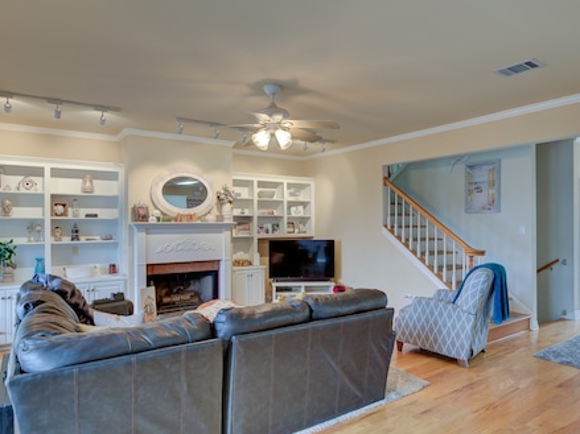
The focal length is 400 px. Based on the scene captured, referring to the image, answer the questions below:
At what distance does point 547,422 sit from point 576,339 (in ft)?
8.73

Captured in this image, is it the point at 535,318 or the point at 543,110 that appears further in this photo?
the point at 535,318

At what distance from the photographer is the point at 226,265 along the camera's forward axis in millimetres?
6138

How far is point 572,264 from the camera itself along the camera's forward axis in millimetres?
6301

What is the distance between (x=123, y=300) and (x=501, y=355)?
14.3 ft

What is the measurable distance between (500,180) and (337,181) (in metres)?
2.59

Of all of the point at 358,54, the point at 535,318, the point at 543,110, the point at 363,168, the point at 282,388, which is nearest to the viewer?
the point at 282,388

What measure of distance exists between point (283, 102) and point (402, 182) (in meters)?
3.90

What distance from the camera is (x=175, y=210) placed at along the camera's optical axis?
19.0 feet

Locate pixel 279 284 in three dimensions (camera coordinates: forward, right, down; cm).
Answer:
(690, -19, 117)

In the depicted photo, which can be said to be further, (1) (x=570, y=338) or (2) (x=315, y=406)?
(1) (x=570, y=338)

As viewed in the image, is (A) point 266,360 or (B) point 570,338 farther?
(B) point 570,338

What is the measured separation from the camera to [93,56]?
10.4 feet

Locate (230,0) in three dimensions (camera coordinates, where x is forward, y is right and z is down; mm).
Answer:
(2430, -365, -1315)

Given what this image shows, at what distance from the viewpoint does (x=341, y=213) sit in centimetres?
733

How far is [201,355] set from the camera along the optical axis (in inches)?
89.9

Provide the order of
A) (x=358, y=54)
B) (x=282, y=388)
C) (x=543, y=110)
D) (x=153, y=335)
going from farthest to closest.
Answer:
(x=543, y=110) → (x=358, y=54) → (x=282, y=388) → (x=153, y=335)

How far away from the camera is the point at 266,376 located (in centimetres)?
254

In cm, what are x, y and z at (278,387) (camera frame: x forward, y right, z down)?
(260, -8, 112)

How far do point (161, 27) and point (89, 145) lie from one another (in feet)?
11.9

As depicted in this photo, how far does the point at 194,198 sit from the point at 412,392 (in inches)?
156

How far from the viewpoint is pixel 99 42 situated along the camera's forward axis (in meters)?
2.95

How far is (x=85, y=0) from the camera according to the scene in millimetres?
2381
